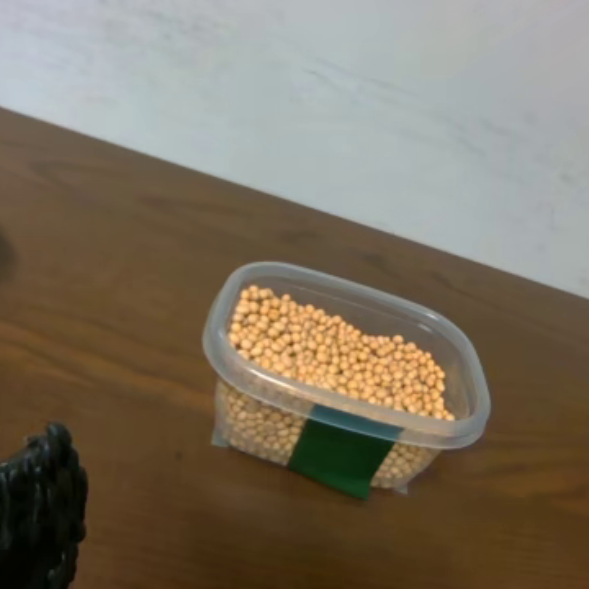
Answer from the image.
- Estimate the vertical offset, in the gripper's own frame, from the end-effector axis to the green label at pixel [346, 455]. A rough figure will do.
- It's 0.12 m down.
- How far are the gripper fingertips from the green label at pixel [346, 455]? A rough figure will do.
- 0.19 m, roughly.
